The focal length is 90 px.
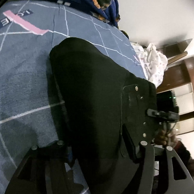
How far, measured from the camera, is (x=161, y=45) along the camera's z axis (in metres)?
1.011

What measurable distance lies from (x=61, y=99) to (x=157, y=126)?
0.907ft

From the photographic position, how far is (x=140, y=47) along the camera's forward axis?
2.711 ft

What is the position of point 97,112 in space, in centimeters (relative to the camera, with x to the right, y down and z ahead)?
(0.1, 1.5, 9.2)

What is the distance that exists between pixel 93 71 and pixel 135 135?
3.29 inches

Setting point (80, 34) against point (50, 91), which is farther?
point (80, 34)

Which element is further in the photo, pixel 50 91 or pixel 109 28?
pixel 109 28

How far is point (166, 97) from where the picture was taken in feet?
0.838

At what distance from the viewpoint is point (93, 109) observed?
91 millimetres

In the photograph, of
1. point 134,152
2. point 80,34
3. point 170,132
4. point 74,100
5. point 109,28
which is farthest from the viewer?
point 109,28

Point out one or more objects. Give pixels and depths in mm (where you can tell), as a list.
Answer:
- blue-grey bedspread (19,83)
- white spotted cloth (153,62): 890 mm

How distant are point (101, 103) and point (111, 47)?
0.815 feet

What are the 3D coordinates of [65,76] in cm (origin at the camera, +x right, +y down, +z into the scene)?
(-3.2, -2.1, 9.1)

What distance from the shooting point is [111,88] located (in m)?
0.113

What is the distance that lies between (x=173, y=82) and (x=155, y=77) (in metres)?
3.272

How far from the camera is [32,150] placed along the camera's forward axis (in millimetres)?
58

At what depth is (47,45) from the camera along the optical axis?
0.360 ft

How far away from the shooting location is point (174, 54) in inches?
45.83
